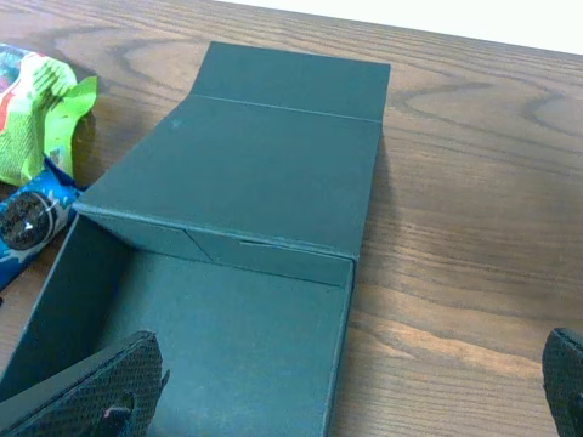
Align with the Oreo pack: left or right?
left
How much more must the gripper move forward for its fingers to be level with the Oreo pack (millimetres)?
195
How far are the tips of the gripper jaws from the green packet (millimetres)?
424
